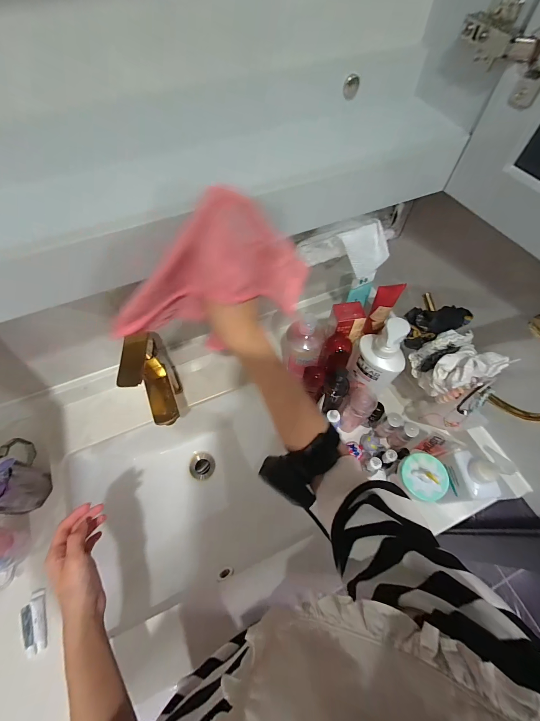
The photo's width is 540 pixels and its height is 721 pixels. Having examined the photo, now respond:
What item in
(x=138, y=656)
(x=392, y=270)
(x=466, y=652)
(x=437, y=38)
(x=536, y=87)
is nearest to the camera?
(x=466, y=652)

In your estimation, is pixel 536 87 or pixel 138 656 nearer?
pixel 536 87

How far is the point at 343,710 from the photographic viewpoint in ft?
0.513

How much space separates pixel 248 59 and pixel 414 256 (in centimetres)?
40.8

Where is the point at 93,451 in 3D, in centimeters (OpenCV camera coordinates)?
(-36.1, 18.6, 61.0)

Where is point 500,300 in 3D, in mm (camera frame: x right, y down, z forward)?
(349, -91, 450)

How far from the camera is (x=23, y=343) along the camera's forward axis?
479 mm

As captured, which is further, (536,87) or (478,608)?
(536,87)

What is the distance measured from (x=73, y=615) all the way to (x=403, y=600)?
0.353m

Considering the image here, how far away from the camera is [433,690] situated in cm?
14.6

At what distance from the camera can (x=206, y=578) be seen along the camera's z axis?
50.6 centimetres

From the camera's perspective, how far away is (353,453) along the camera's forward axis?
54.3 cm

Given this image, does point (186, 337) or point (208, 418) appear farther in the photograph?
point (208, 418)

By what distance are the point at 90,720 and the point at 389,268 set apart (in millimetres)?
751

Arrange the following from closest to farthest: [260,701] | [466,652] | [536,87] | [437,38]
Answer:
1. [466,652]
2. [260,701]
3. [536,87]
4. [437,38]

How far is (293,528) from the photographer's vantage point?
1.766ft

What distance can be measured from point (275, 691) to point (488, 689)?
11.4 centimetres

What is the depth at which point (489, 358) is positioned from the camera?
388mm

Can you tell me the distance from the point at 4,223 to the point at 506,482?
0.775 meters

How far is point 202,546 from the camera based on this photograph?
0.570 metres

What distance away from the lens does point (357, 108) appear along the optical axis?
35.6 cm

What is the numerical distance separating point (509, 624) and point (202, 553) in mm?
517

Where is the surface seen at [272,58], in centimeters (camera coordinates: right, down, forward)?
(0.3, -30.7, 30.3)
